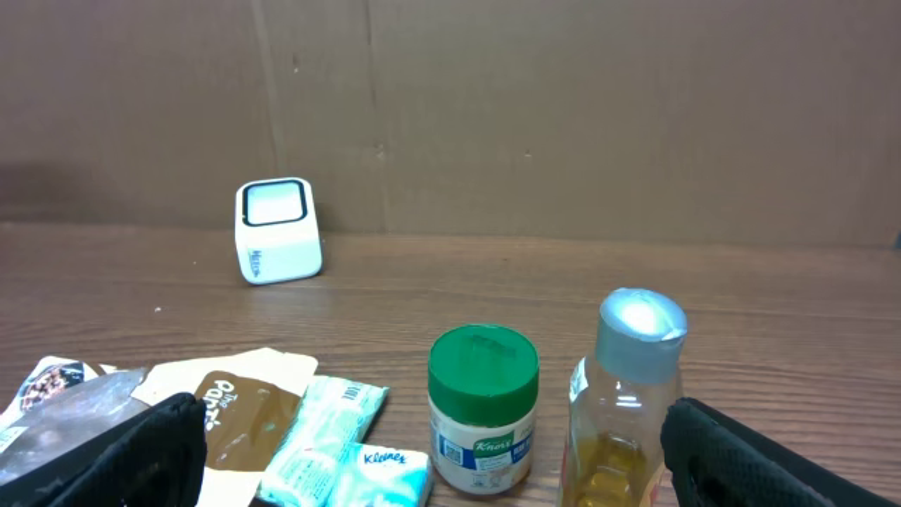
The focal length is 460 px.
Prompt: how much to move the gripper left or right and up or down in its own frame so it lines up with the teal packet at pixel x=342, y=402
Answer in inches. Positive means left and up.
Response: [2.9, -6.1]

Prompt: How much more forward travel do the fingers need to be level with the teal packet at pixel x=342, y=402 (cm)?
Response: 17.3

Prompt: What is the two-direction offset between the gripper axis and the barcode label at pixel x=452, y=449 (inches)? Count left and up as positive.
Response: [-0.1, -5.6]

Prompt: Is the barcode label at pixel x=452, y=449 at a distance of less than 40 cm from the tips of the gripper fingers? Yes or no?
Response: yes

